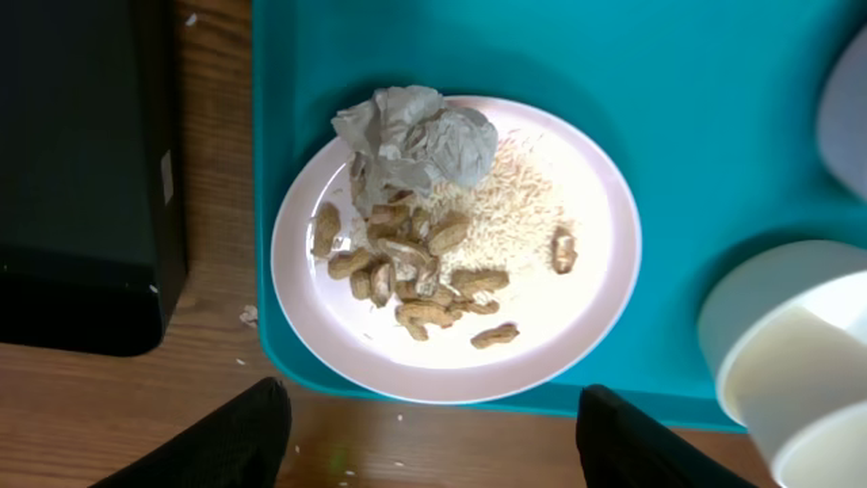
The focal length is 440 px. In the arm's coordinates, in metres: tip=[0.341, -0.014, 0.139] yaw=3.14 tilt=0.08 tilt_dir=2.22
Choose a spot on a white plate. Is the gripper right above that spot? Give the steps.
White plate: at (435, 372)
Spot straight below the gripper: (421, 172)
Offset right in the image ≈ 0.007 m
Offset up in the image ≈ -0.131 m
Image right, in the arm's axes = (cos(yaw), sin(yaw)) = (cos(3.14), sin(3.14)) = (-1.000, 0.002)
Image up, in the arm's axes = (-sin(yaw), cos(yaw)) = (-0.002, -1.000)
Move = offset right × image right + offset up × image up = 0.007 × (-1.000, 0.002) + (-0.131) × (-0.002, -1.000) = (-0.007, 0.131) m
New position = tip + move = (0.341, -0.014) + (-0.007, 0.131) = (0.334, 0.117) m
Distance to move = √((-0.007)² + 0.131²) = 0.131 m
Lined up (within 0.02 m)? 0.131 ≥ 0.02, so no
